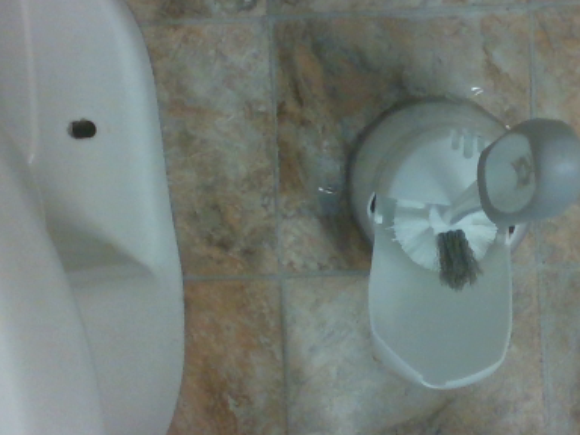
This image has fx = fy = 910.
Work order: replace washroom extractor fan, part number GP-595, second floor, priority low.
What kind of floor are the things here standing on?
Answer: They are standing on a floor with a mottled brown and grey tile pattern.
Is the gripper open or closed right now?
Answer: Can't tell, no gripper visible
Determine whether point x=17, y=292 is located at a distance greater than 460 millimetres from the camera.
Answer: Nope.
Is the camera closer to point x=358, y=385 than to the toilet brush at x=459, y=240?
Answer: Nope.
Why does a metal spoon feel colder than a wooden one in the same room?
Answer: Metal conducts heat away from your hand faster than wood does, so it feels colder.
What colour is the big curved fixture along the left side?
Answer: The curved fixture on the left is white.
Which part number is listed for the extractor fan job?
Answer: The part number listed for the extractor fan is GP-595.
